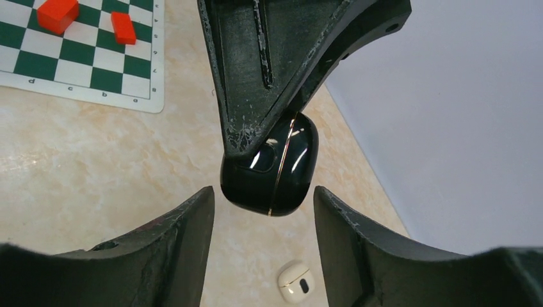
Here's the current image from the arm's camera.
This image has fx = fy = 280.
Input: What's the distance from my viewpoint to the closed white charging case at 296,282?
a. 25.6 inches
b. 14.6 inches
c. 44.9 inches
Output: b
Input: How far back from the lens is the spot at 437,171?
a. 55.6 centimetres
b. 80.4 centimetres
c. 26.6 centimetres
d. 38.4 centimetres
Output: a
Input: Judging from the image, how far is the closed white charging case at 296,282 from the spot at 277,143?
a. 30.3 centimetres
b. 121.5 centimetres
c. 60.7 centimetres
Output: a
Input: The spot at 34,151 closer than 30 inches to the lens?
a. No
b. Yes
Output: b
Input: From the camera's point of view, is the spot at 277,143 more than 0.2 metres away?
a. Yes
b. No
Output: b
